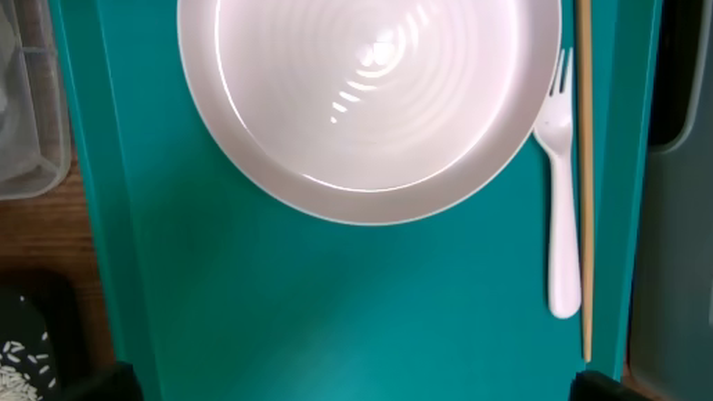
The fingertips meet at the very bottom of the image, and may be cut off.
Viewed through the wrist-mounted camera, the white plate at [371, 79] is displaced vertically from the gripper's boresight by 4 centimetres up.
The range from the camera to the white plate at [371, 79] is 24 centimetres.
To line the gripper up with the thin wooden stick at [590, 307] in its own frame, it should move 15 centimetres to the right and 10 centimetres down.
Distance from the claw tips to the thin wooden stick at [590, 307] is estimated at 24 centimetres.
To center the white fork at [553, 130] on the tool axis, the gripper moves 11 centimetres to the right and 1 centimetre up.
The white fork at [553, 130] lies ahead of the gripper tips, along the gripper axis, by 18 centimetres.
